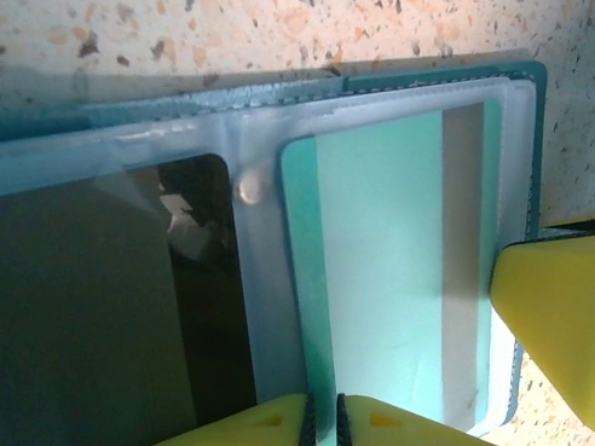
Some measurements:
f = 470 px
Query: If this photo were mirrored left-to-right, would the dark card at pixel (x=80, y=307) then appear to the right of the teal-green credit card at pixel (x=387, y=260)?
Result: yes
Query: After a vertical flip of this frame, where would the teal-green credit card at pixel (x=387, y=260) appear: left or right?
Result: right
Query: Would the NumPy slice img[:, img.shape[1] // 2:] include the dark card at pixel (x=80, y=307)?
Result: no
